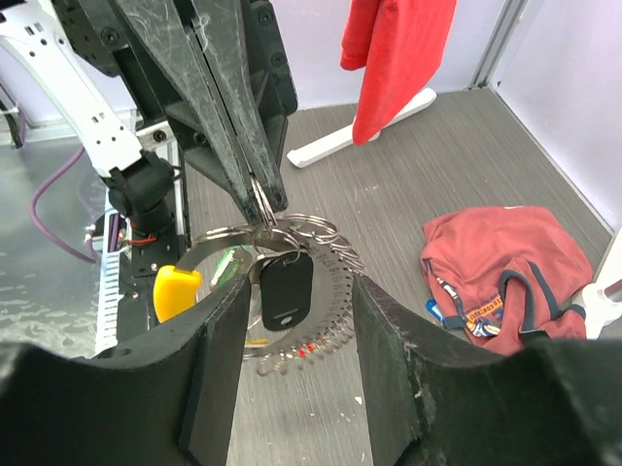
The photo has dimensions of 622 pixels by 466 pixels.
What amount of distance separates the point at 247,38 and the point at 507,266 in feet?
1.699

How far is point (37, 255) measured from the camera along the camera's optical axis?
1.929 feet

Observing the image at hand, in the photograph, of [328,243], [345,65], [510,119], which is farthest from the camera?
[510,119]

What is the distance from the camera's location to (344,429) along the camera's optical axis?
18.37 inches

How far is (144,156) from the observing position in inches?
19.93

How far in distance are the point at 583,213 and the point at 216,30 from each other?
2.497 ft

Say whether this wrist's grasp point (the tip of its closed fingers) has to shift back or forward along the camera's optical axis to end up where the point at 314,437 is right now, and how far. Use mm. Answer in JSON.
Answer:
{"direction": "forward", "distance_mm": 311}

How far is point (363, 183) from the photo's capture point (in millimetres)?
697

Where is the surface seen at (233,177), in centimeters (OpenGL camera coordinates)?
(-2.3, 1.9, -12.3)

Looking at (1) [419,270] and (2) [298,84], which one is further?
(2) [298,84]

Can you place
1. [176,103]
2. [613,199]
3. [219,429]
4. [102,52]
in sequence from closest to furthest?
[219,429]
[176,103]
[102,52]
[613,199]

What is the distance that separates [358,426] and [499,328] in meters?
0.227

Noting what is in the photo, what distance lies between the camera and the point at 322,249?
0.457 feet

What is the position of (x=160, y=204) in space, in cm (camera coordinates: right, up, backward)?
(-21.6, 4.9, -56.7)

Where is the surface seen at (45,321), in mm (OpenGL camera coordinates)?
(-364, -118, -528)

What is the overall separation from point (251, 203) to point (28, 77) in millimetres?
787

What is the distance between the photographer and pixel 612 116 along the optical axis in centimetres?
63.7

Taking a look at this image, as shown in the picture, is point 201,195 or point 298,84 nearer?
point 201,195

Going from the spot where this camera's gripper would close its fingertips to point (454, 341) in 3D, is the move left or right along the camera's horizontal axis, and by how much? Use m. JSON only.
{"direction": "right", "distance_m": 0.034}

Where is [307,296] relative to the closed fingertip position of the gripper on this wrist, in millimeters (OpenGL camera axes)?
(3, -7, -8)

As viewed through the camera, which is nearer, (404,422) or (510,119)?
(404,422)

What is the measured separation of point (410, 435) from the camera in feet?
0.227

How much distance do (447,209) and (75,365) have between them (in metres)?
0.688

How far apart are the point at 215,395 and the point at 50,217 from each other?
67.6cm

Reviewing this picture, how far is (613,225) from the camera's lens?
66.0 cm

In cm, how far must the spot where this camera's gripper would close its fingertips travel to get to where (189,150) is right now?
8.3

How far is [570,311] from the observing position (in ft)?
1.685
